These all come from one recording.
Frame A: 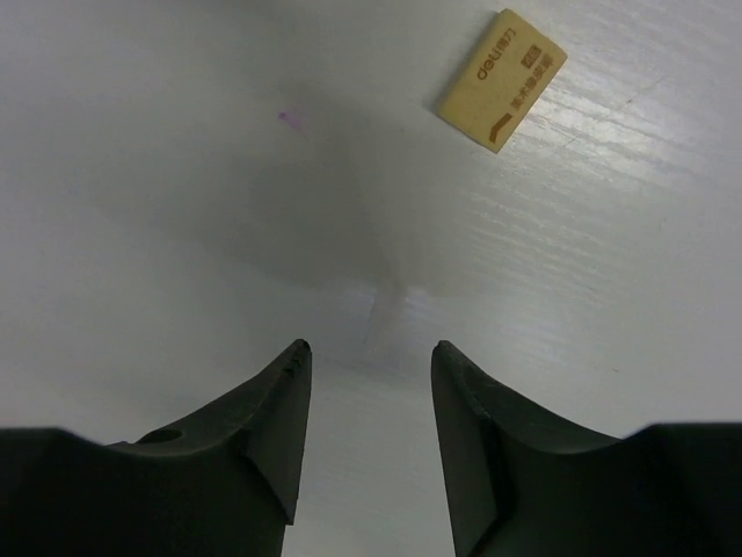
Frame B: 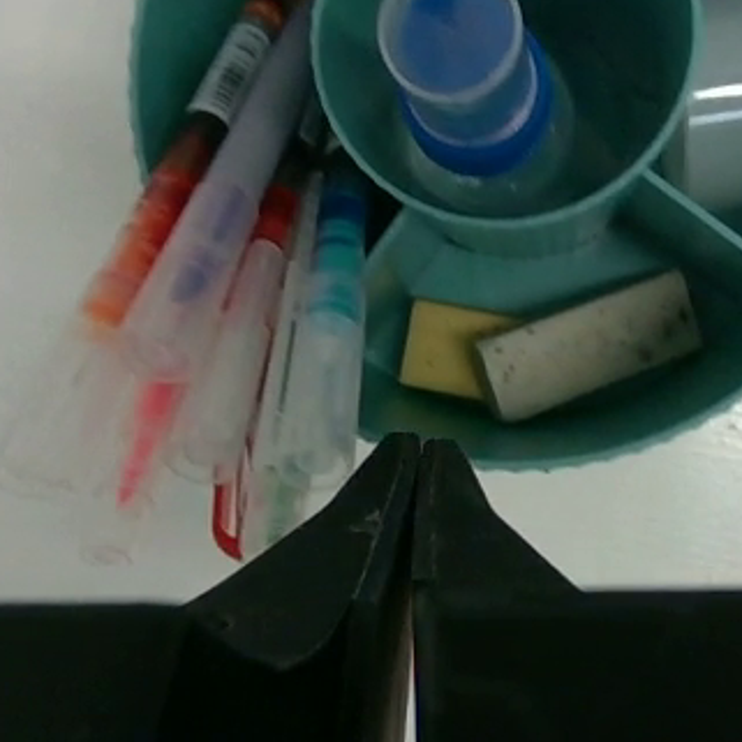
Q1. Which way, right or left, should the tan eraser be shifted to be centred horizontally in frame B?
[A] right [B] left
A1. B

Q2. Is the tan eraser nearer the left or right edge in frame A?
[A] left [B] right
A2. B

